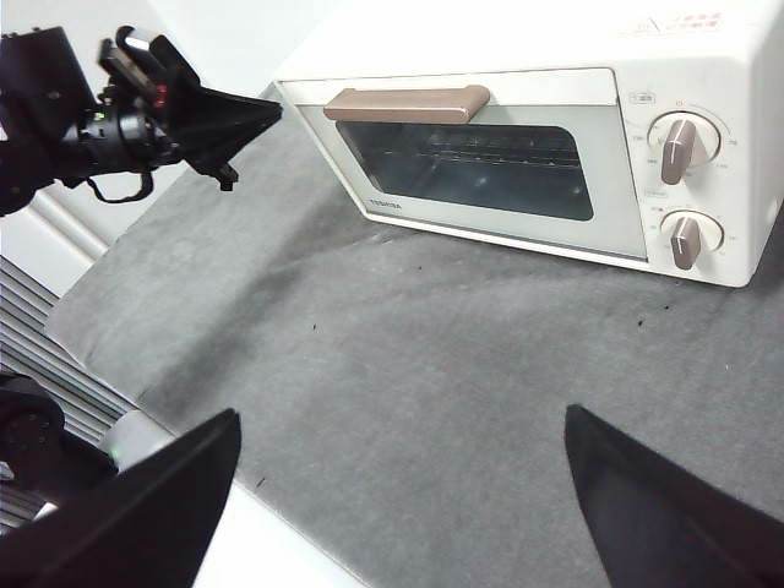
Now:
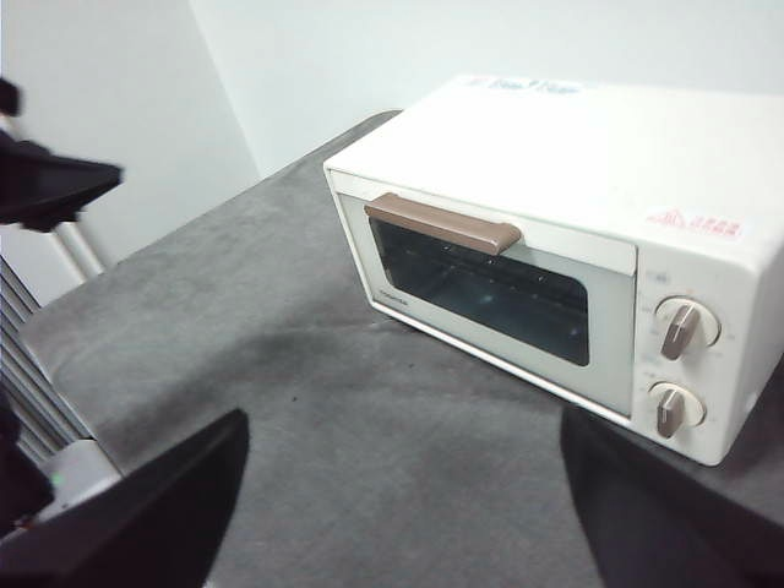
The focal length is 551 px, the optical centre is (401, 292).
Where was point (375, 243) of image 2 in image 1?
[350, 150]
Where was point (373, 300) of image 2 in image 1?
[367, 212]
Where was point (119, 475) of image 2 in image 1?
[170, 437]
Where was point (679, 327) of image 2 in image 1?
[673, 145]
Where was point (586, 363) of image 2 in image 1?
[590, 216]
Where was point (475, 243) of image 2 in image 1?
[444, 115]
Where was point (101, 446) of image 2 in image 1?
[146, 413]
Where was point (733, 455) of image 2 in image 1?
[762, 271]
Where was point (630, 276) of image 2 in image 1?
[613, 105]
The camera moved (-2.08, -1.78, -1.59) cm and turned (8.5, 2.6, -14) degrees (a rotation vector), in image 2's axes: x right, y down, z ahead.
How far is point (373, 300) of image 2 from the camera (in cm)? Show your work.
Match in image 1: (367, 212)
Lens distortion: small
Without the rotation = (367, 212) rotated by (-8.5, -2.6, 14) degrees = (353, 285)
Parallax in x = 353 - 373 = -20 px
Pixels from centre = 353 - 401 = -48 px
Depth = (focal length · move right - pixels from centre · move ahead) / parallax = (551 · (-2.08) - (-48) · (-1.59)) / (-20) = (-1146.08 - 76.32) / (-20) = -1222.4 / (-20) = 61.1 cm
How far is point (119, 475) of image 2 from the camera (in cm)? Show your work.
Match in image 1: (170, 437)
Lens distortion: small
Without the rotation = (170, 437) rotated by (-8.5, -2.6, 14) degrees = (88, 463)
Parallax in x = 88 - 119 = -31 px
Pixels from centre = 88 - 401 = -313 px
Depth = (focal length · move right - pixels from centre · move ahead) / parallax = (551 · (-2.08) - (-313) · (-1.59)) / (-31) = (-1146.08 - 497.67) / (-31) = -1643.75 / (-31) = 53.0 cm
